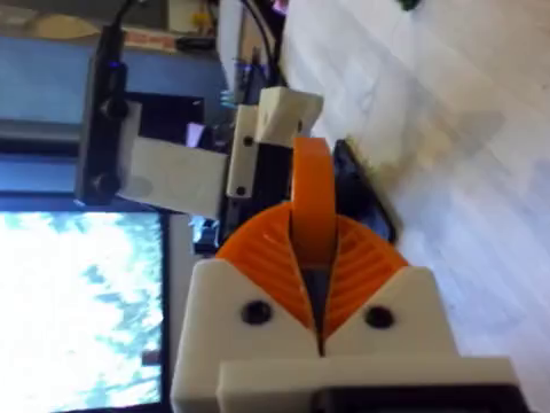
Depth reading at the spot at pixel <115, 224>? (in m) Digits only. 3.17
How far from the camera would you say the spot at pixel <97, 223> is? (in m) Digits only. 3.15
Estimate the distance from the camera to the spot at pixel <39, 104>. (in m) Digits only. 3.01
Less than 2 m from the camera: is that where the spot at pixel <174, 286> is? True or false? false
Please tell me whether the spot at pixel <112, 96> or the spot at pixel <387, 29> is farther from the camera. spot at pixel <387, 29>
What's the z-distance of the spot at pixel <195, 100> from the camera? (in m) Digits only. 2.10
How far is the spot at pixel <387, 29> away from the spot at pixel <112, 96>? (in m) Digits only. 0.31
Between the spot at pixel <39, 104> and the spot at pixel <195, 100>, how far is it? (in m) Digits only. 1.53
